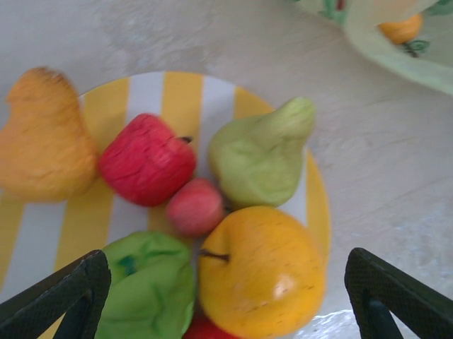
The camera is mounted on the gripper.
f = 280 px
Q1. Was the camera aimed too far right to have the fruits centred?
A1. Yes.

Q2. Does the fruits lie within pixel columns width / 2 to width?
A2. No.

